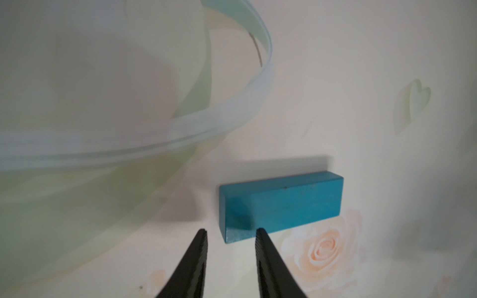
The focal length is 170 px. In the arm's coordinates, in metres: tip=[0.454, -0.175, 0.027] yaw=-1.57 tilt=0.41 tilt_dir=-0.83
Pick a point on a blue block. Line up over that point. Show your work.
Blue block: pixel (275, 204)
Where the gripper would land: (231, 232)
Error right in the image ≈ 0.030 m
Error up in the image ≈ 0.012 m
Image right, in the arm's axes = (cos(yaw), sin(yaw)) = (cos(-1.57), sin(-1.57)) = (0.001, -1.000)
Image up, in the arm's axes = (-sin(yaw), cos(yaw)) = (1.000, 0.001)
Move = error right × image right + error up × image up = 0.030 × (0.001, -1.000) + 0.012 × (1.000, 0.001) = (0.012, -0.030) m
Target = tip + move = (0.454, -0.175) + (0.012, -0.030) = (0.466, -0.205) m
Distance to move = √(0.012² + (-0.030)²) = 0.032 m
Lined up already (within 0.02 m)? 0.032 ≥ 0.02, so no
